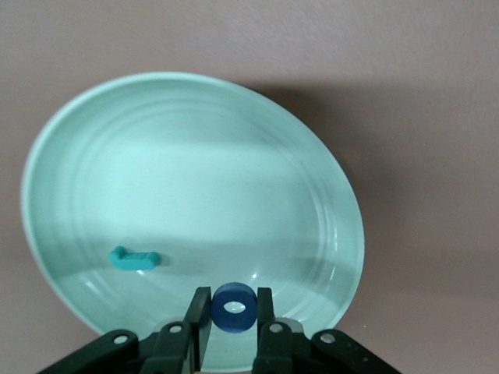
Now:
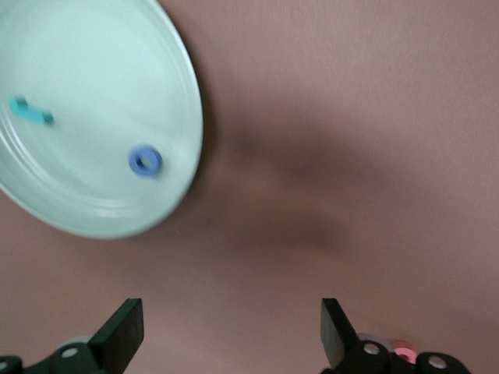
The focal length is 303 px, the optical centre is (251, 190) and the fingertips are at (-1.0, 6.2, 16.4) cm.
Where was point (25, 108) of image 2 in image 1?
[127, 259]
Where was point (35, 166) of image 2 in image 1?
[156, 313]
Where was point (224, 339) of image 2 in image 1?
out of view
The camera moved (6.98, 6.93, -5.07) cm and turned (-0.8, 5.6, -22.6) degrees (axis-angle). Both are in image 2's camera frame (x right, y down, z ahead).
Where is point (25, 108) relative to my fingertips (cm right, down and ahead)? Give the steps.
Same point in image 1: (127, 259)
Lens distortion: small
Without the rotation = (127, 259) rotated by (0.8, -5.6, 22.6) degrees = (74, 197)
Disparity in y = 197 − 108 = 89 px
Pixels from centre = 197 − 190 = 7 px
Depth = (focal length × move down − pixels from centre × move ahead) ÷ disparity = (303 × 6.93 − 7 × (-5.07)) ÷ 89 = (2099.79 − (-35.49)) ÷ 89 = 2135.28 ÷ 89 = 24.0 cm
Right of the camera ≈ -18.2 cm
Down from the camera ≈ -6.6 cm
From the fingertips = (right, down, depth) − fingertips = (-18.2, -6.6, 24.0) − (-1.0, 6.2, 16.4) = (-17.2, -12.8, 7.6) cm
Would the fingertips close on that exact spot? no
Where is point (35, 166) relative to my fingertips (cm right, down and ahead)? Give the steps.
Same point in image 1: (156, 313)
Lens distortion: small
Without the rotation = (156, 313) rotated by (0.8, -5.6, 22.6) degrees = (82, 260)
Disparity in y = 260 − 166 = 94 px
Pixels from centre = 260 − 190 = 70 px
Depth = (focal length × move down − pixels from centre × move ahead) ÷ disparity = (303 × 6.93 − 70 × (-5.07)) ÷ 94 = (2099.79 − (-354.9)) ÷ 94 = 2454.69 ÷ 94 = 26.1 cm
Right of the camera ≈ -18.8 cm
Down from the camera ≈ -2.1 cm
From the fingertips = (right, down, depth) − fingertips = (-18.8, -2.1, 26.1) − (-1.0, 6.2, 16.4) = (-17.8, -8.3, 9.7) cm
Would the fingertips close on that exact spot? no
